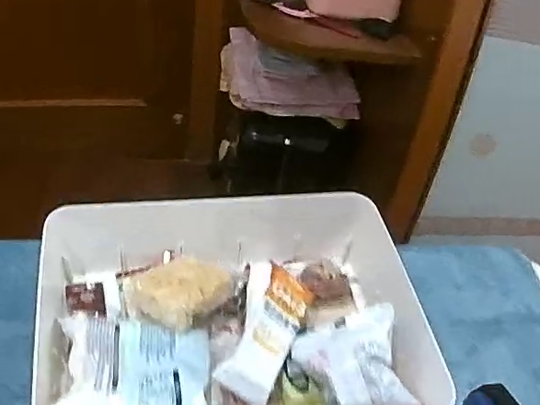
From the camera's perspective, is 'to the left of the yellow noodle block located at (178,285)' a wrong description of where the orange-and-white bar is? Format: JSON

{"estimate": "yes"}

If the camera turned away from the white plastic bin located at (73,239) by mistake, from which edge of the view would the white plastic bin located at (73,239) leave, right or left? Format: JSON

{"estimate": "left"}

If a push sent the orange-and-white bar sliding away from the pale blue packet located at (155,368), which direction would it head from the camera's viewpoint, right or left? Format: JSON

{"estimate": "right"}

